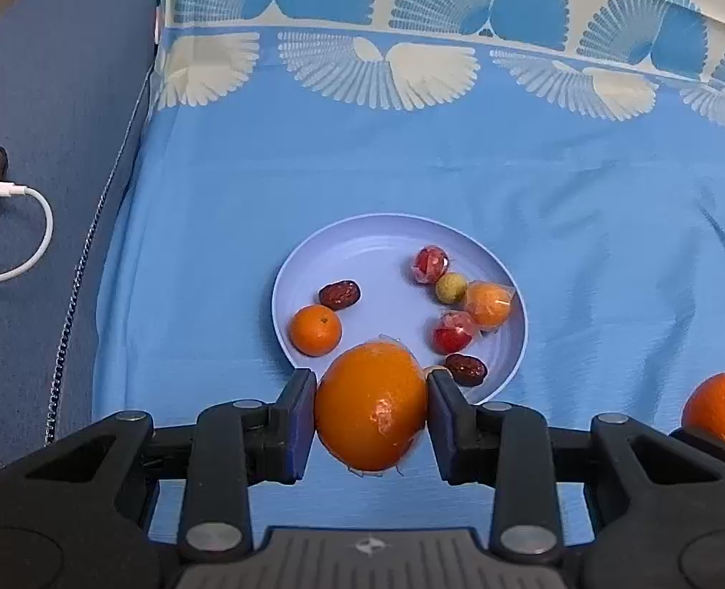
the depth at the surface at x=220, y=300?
Around 0.422 m.
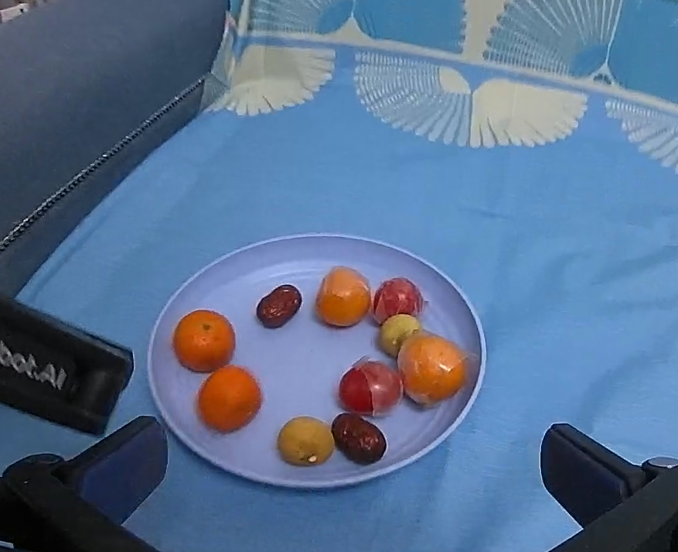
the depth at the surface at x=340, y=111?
Around 0.614 m.
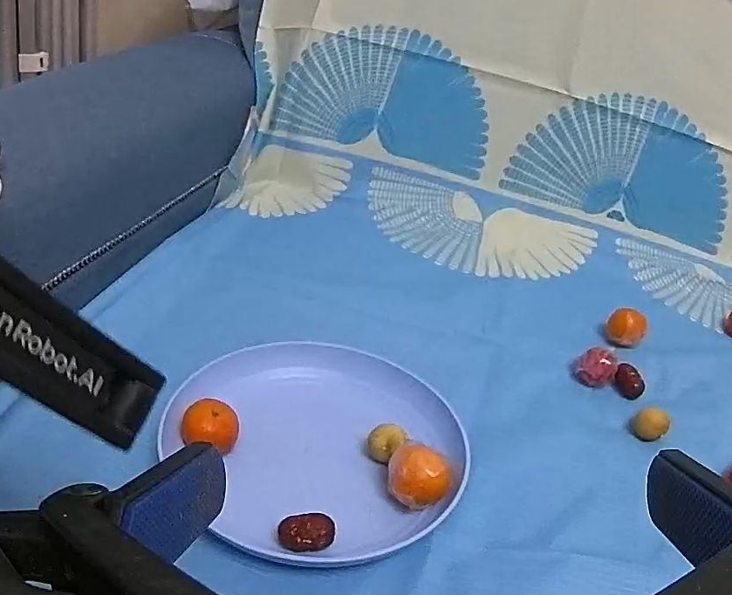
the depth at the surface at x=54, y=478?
Around 0.371 m.
